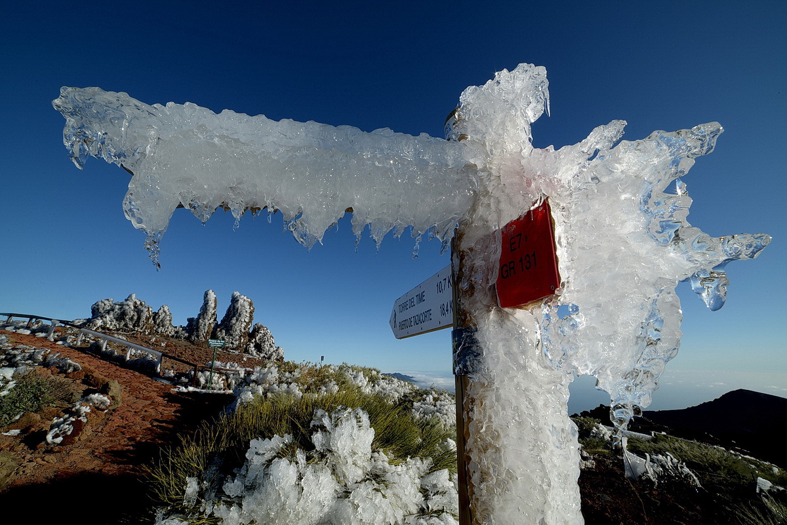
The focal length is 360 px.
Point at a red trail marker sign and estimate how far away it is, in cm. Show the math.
Location: (527, 259)
Opposite edges: (519, 306), (542, 202)
Span in pixels = sqrt((542 - 519)^2 + (306 - 202)^2) = 107 px
Real span: about 19.0 cm
Depth = focal length * real span / span in pixels = 360 * 19.0 / 107 = 63.9 cm
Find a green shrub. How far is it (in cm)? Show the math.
Location: (296, 423)
Opposite edges: (148, 468), (452, 428)
Span in pixels = sqrt((452 - 148)^2 + (468 - 428)^2) = 307 px
Real span: about 137.4 cm
Depth = focal length * real span / span in pixels = 360 * 137.4 / 307 = 161.1 cm
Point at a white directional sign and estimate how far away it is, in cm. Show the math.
Location: (425, 307)
Opposite edges: (394, 335), (451, 282)
Span in pixels = sqrt((451 - 394)^2 + (335 - 282)^2) = 78 px
Real span: about 19.6 cm
Depth = focal length * real span / span in pixels = 360 * 19.6 / 78 = 90.5 cm
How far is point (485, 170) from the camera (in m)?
0.685
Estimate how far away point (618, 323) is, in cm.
57.3
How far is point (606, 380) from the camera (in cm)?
58.8
